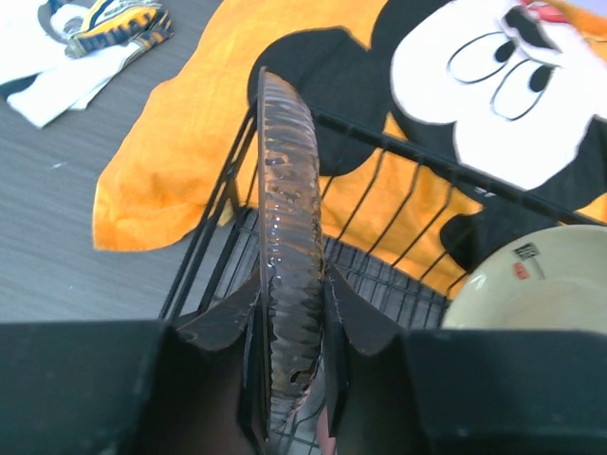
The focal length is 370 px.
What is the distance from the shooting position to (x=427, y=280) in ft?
1.31

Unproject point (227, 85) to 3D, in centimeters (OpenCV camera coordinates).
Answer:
(-7.4, -13.4, 35.0)

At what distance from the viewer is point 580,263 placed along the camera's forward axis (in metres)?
0.20

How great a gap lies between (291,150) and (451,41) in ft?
0.99

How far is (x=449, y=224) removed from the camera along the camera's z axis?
36.0 cm

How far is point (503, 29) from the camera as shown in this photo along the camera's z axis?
35.5 cm

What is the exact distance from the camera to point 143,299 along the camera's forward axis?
418mm

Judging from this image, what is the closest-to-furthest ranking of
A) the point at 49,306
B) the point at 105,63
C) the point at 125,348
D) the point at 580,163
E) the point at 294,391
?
the point at 125,348 → the point at 294,391 → the point at 580,163 → the point at 49,306 → the point at 105,63

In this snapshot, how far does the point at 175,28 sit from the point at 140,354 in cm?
56.0

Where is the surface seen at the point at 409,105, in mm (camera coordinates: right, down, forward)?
(92, -108, 328)

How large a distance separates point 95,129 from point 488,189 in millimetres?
441

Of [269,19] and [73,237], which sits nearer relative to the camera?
[269,19]

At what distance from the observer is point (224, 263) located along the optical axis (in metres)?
0.42

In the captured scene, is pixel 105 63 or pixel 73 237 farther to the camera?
pixel 105 63

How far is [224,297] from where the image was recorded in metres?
0.42

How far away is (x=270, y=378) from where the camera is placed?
10.7 centimetres

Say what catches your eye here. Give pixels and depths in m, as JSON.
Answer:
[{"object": "brown plate", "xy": [285, 190], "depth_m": 0.118}, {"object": "pale plate", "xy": [532, 284], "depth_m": 0.223}]

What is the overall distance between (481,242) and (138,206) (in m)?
0.36
